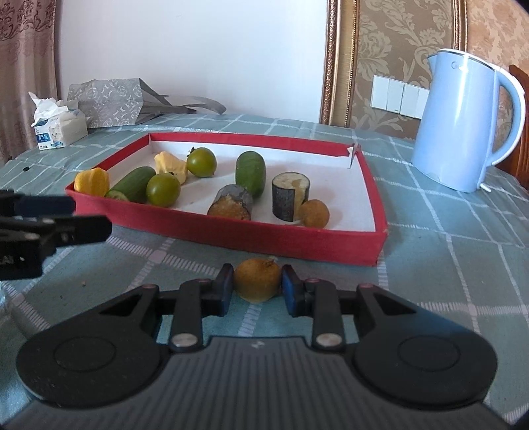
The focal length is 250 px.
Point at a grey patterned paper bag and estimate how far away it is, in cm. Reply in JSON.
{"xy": [114, 102], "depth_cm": 50.4}
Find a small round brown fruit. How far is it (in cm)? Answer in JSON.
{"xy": [314, 215], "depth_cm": 20.2}
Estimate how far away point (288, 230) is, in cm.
16.6
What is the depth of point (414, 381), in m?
0.036
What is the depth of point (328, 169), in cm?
31.5
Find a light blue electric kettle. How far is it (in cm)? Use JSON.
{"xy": [452, 150], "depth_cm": 29.8}
